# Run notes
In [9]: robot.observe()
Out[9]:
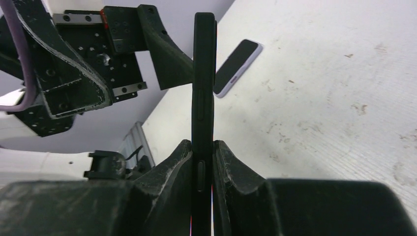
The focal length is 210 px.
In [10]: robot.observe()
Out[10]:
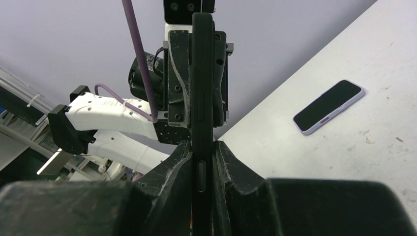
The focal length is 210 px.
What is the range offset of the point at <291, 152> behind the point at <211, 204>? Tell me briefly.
About 36.6 cm.
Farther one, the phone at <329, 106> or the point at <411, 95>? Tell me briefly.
The phone at <329, 106> is the more distant one.
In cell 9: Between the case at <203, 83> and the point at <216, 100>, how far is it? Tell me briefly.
I get 38.9 cm.
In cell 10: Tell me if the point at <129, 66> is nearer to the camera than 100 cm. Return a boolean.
true
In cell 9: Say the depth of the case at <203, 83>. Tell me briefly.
Estimated at 11.9 cm.
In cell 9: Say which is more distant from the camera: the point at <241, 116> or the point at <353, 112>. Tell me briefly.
The point at <241, 116> sits farther back.
